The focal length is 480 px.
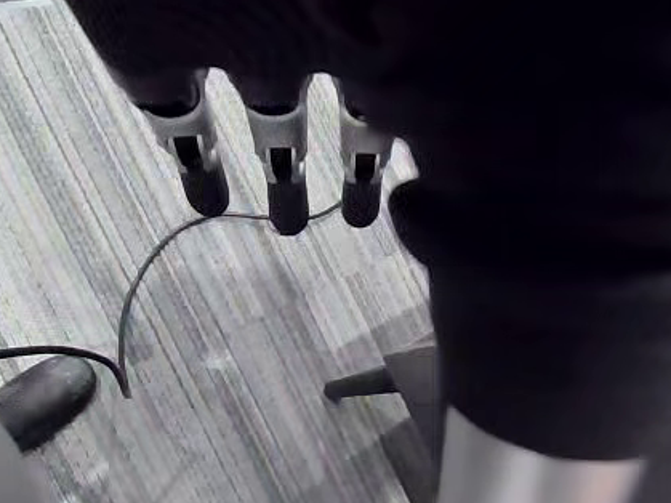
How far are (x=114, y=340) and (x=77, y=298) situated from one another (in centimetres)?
6.4

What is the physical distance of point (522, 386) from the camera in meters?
0.054

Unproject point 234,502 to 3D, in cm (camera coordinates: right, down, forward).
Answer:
(-12.7, 31.7, 59.0)

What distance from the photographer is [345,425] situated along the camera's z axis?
0.680 metres

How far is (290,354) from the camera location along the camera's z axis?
26.50 inches

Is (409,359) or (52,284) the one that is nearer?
(409,359)

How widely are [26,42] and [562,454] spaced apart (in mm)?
758

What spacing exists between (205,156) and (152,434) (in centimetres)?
50.3

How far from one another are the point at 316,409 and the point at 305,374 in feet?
0.171

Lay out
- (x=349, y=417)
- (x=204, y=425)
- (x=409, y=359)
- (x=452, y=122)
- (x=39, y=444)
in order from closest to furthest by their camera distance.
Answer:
1. (x=452, y=122)
2. (x=409, y=359)
3. (x=39, y=444)
4. (x=204, y=425)
5. (x=349, y=417)

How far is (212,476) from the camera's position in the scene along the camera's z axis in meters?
0.587

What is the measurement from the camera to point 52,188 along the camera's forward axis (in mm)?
598

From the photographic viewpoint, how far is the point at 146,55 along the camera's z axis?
3.48 inches

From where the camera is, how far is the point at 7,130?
23.35 inches

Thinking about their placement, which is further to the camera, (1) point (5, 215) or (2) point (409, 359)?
(1) point (5, 215)

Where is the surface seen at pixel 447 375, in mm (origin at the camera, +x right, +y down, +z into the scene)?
(15, 16, 62)

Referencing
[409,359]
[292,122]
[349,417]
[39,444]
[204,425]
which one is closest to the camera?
[292,122]

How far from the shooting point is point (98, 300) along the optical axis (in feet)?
1.924

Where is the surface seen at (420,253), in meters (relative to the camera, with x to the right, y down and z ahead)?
(0.011, 0.000, 0.060)

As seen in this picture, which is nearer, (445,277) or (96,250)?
(445,277)

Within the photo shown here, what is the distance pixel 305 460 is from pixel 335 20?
2.181ft

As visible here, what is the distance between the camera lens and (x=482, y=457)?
0.191 ft

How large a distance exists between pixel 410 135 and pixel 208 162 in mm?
134
